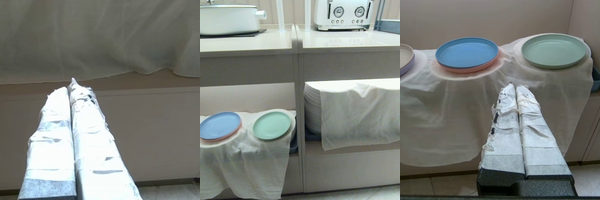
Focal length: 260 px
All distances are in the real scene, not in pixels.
Question: What distance separates the point at [183, 150] from the point at [51, 4]?
Answer: Approximately 51.8 centimeters

Question: What's the camera depth reading for the point at [175, 13]?
Answer: Approximately 59.6 centimeters

Question: Compute the depth of the point at [135, 90] in camera coordinates.
Answer: Approximately 59.8 centimeters

Question: What is the true 3D distance from the point at [135, 90] to the point at [175, 13]?
Answer: Approximately 18.1 centimeters

Question: Give me the depth of the point at [178, 25].
Answer: Approximately 60.8 centimeters

